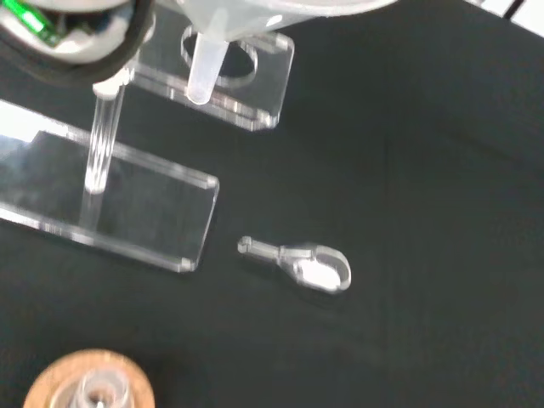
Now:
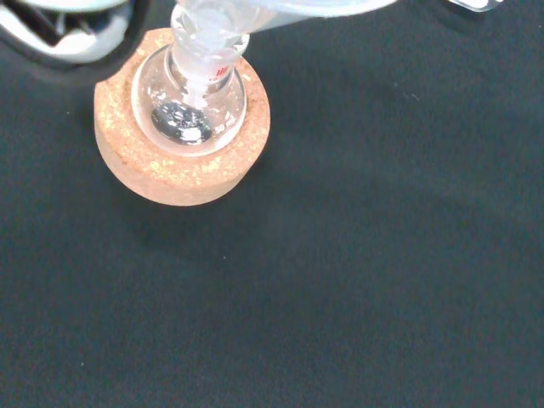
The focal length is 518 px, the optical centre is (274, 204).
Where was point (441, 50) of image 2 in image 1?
[302, 327]
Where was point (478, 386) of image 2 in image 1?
out of view
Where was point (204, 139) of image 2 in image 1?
out of view
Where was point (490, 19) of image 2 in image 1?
[341, 296]
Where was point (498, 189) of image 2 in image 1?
out of view
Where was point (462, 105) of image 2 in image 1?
[318, 372]
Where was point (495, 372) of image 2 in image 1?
out of view
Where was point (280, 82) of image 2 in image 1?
[171, 371]
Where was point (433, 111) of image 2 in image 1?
[295, 380]
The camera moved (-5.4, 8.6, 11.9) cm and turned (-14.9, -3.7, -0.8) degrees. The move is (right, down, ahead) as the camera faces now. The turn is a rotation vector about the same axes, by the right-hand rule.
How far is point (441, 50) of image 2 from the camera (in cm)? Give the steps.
In image 1: (302, 327)
Lens distortion: small
Corrected for the turn = (302, 327) rotated by (14.9, 3.7, 0.8) degrees = (334, 191)
Disparity in y = 191 - 50 = 141 px
Pixels from centre = 191 - 204 = -13 px
Depth = (focal length · move down - pixels from centre · move ahead) / disparity = (518 · 8.6 - (-13) · 11.9) / 141 = (4454.8 - (-154.7)) / 141 = 4609.5 / 141 = 32.7 cm
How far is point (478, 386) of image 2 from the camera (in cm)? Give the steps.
In image 1: out of view, so can't triangulate
Depth by eye ≈ 27.6 cm
